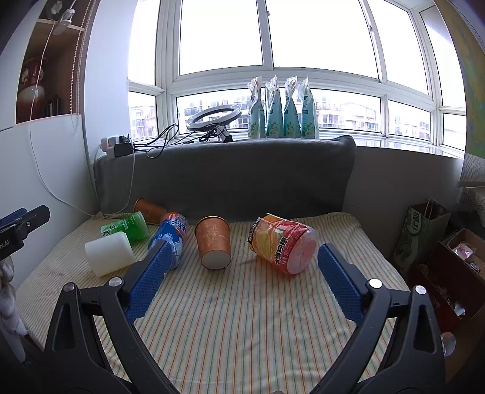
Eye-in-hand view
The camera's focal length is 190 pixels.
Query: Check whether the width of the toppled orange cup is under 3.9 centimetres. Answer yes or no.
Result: No.
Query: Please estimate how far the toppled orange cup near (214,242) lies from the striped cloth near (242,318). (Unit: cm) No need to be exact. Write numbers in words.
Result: Fourteen centimetres.
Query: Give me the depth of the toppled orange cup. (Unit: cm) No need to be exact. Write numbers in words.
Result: Thirty-one centimetres.
